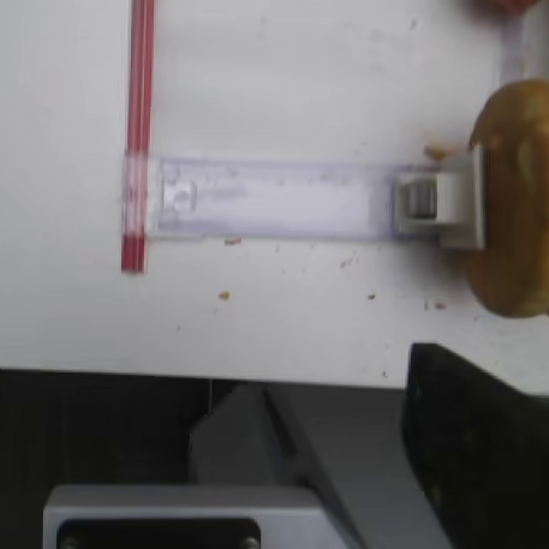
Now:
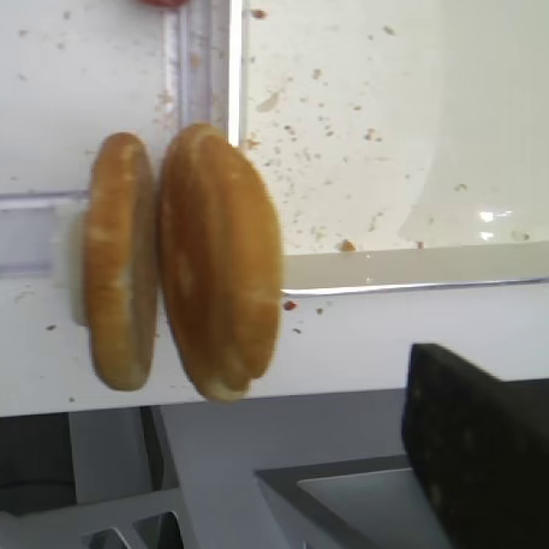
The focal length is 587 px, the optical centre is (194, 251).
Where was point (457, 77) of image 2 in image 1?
out of view
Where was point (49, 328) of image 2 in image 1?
[370, 297]
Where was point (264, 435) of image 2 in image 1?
hidden
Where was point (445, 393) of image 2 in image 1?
on the gripper
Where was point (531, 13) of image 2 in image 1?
out of view
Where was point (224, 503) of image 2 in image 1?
out of view
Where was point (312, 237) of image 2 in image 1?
out of view
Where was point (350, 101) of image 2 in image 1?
out of view
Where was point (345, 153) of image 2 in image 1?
out of view
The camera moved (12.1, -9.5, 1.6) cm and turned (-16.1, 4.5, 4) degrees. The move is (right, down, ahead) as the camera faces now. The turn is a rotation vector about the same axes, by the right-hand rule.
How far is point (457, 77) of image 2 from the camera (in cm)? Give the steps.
Match in image 1: out of view, so can't triangulate
Depth by eye ≈ 24.3 cm
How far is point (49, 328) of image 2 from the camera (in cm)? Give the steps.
Match in image 1: (370, 297)
Lens distortion: small
Corrected for the turn = (370, 297) rotated by (16.1, -4.5, -4) degrees = (321, 120)
Shift in x = 321 - 49 = 272 px
Pixels from centre = 321 - 194 = 127 px
Depth = (focal length * move right - pixels from centre * move ahead) / shift = (587 * 12.1 - 127 * 1.6) / 272 = (7102.7 - 203.2) / 272 = 6899.5 / 272 = 25.4 cm
